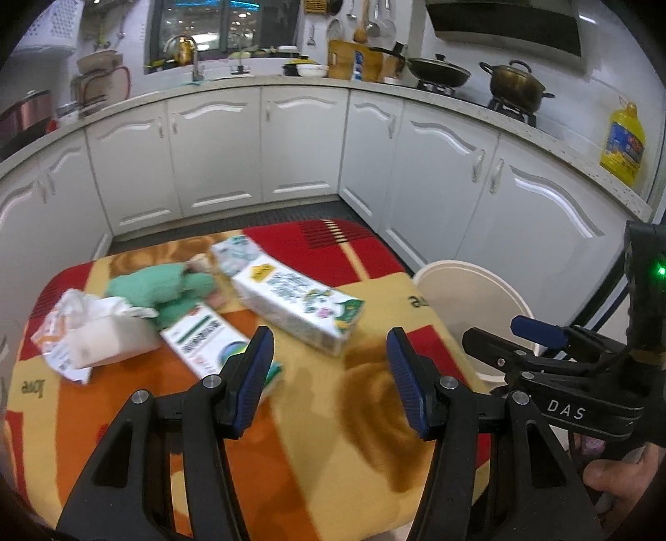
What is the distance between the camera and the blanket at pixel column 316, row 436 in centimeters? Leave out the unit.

16.7

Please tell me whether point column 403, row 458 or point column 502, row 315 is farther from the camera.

point column 502, row 315

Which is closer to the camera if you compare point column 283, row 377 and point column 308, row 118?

point column 283, row 377

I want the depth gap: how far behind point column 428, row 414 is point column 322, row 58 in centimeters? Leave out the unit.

123.2

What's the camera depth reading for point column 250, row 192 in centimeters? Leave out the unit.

130.5

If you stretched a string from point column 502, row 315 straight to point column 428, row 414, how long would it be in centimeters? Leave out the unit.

50.2

